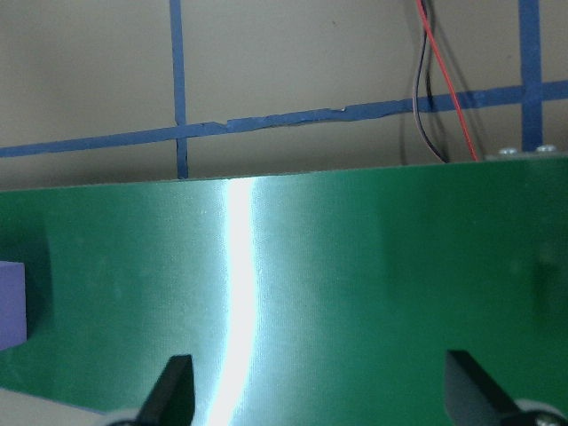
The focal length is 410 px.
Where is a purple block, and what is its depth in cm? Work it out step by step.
Location: (11, 304)
Edges: (13, 262), (13, 346)
Span in pixels = 346 − 262 = 84 px
True span ≈ 6.1 cm
Depth = focal length × true span / span in pixels = 410 × 6.1 / 84 = 29.8 cm
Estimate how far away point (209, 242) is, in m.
0.231
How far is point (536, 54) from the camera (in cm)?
22.4
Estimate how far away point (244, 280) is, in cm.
22.3
